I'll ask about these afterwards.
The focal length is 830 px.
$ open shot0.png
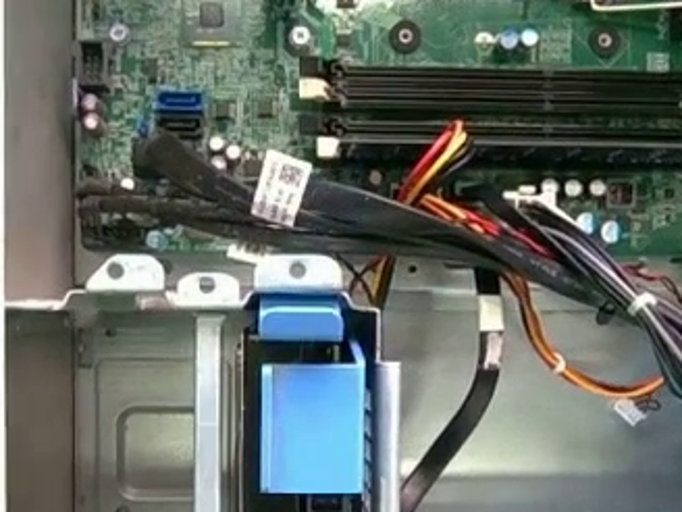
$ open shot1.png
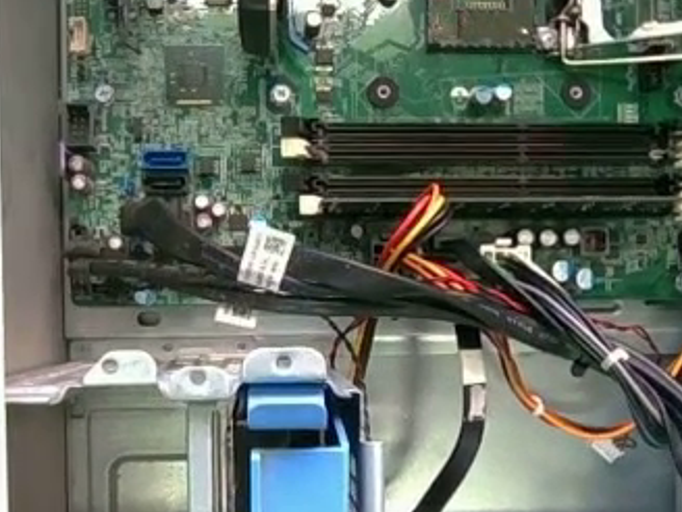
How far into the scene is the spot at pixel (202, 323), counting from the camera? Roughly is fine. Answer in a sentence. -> From where the picture was taken, the spot at pixel (202, 323) is about 32 centimeters away.
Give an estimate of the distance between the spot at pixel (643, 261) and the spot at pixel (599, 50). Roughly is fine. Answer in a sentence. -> The spot at pixel (643, 261) and the spot at pixel (599, 50) are 8 centimeters apart.
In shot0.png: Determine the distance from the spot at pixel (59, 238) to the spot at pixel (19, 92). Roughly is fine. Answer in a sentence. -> The distance separating the spot at pixel (59, 238) and the spot at pixel (19, 92) is roughly 6 centimeters.
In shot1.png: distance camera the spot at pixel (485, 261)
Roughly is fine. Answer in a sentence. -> The range from the camera to the spot at pixel (485, 261) is 28 centimeters.
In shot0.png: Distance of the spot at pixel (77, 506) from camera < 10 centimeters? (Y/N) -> N
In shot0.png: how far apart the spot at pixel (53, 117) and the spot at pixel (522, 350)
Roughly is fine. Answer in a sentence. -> The spot at pixel (53, 117) and the spot at pixel (522, 350) are 19 centimeters apart.
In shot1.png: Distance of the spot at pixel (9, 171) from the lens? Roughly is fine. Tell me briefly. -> The depth of the spot at pixel (9, 171) is 24 centimeters.
